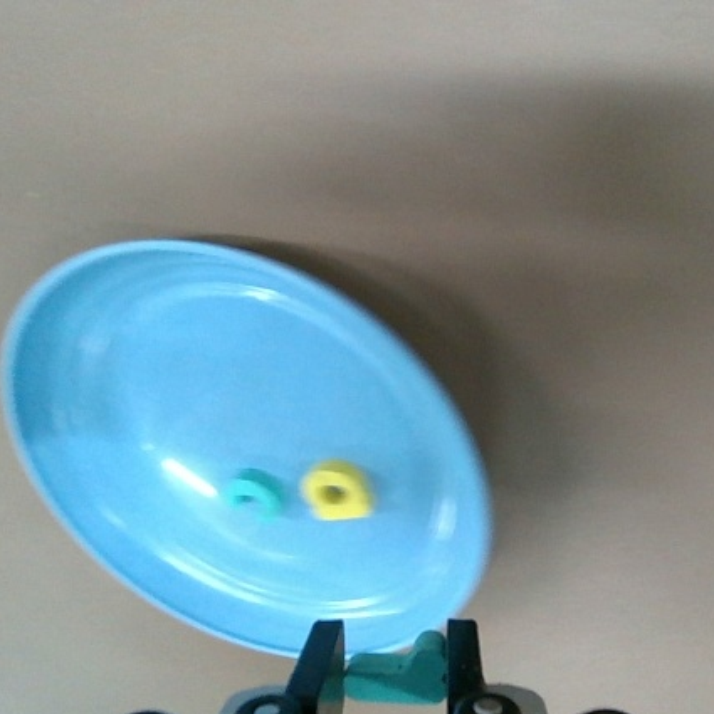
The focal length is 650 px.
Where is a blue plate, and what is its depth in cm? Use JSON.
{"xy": [172, 368], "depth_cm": 25.3}
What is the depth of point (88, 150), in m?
0.217
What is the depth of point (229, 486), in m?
0.273
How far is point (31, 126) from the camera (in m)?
0.218
